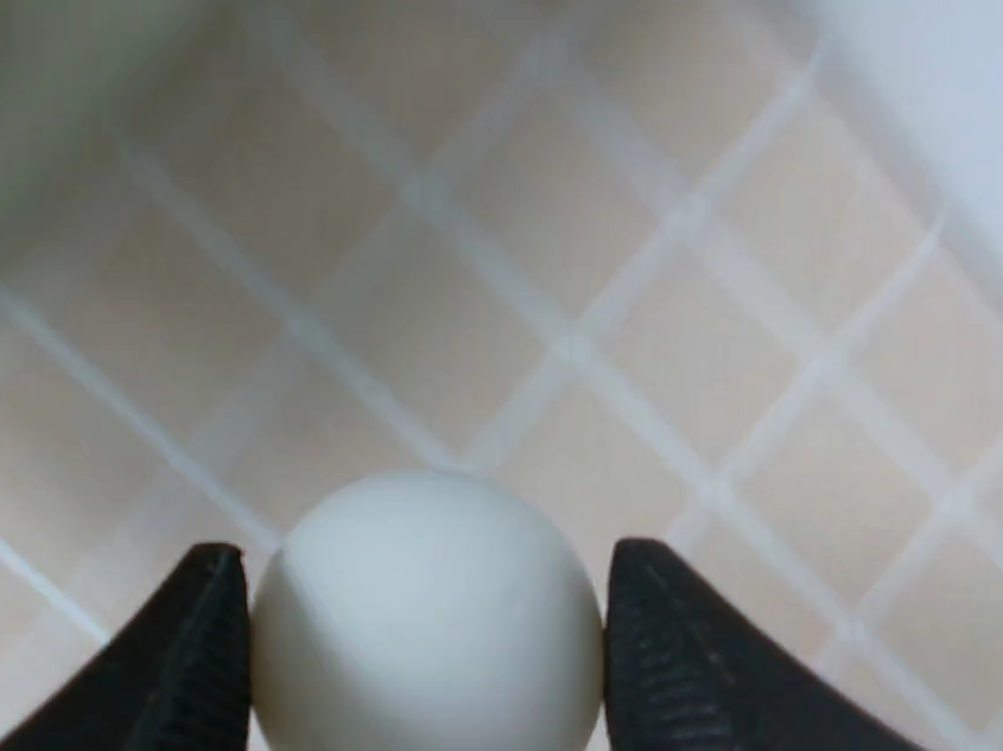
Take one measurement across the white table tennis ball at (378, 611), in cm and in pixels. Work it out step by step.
Actual span: about 3.6 cm
Endpoints: (253, 611), (597, 611)
Span in the image = 597 - 253 = 344 px
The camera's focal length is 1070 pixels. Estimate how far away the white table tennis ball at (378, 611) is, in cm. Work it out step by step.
Depth = focal length * actual span / span in the image = 1070 * 3.6 / 344 = 11.2 cm
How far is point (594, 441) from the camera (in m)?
0.23
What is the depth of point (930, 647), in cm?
24.1
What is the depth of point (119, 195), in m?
0.21
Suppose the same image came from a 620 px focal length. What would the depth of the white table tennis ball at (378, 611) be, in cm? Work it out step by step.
Depth = focal length * actual span / span in the image = 620 * 3.6 / 344 = 6.5 cm
